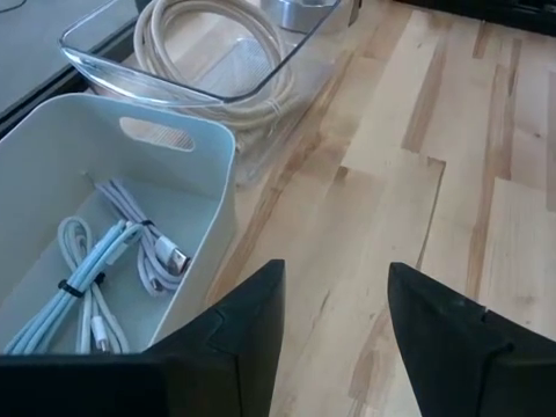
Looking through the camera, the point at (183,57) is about 428 millimetres away.
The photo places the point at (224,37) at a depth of 452 millimetres.
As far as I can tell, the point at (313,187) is 315 millimetres from the camera.
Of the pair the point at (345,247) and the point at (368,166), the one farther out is the point at (368,166).
